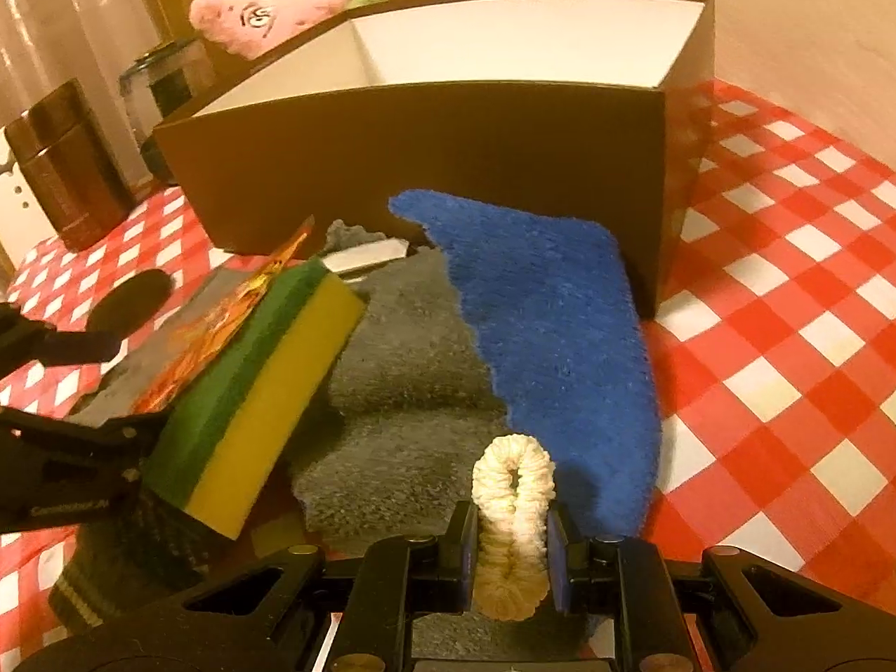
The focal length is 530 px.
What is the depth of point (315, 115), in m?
0.217
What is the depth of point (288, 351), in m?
0.184
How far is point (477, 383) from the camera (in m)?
0.192
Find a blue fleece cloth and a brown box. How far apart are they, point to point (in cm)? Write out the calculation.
Blue fleece cloth: at (549, 311), depth ≈ 18.8 cm
Brown box: at (545, 98), depth ≈ 17.2 cm
Gap across the image ≈ 7.9 cm
Depth gap = 18.8 - 17.2 = 1.6 cm
Straight-line distance = sqrt(gap across the image^2 + depth gap^2) = sqrt(7.9^2 + 1.6^2) = 8.1 cm
